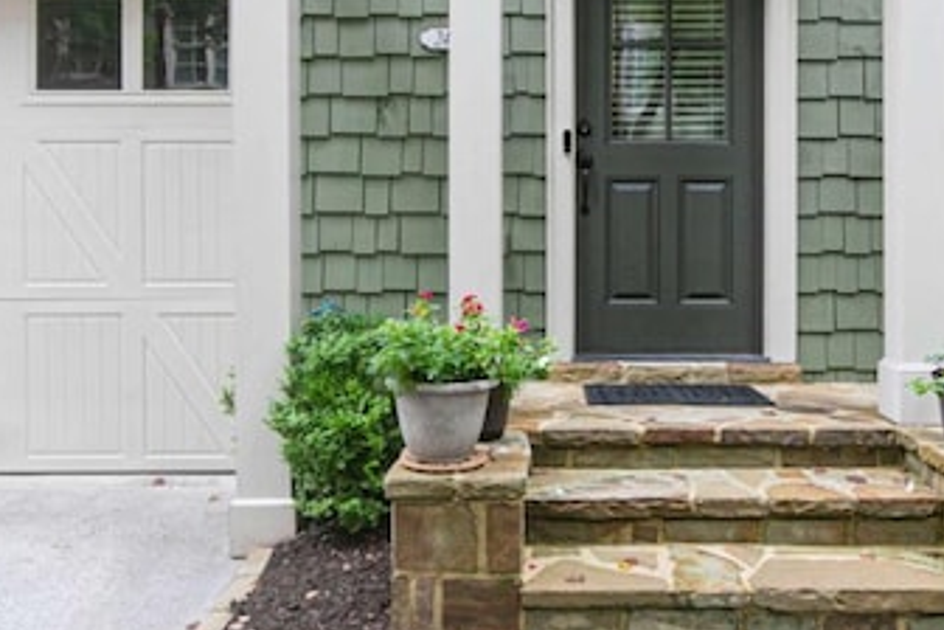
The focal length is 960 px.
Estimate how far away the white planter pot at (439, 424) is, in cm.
264.6
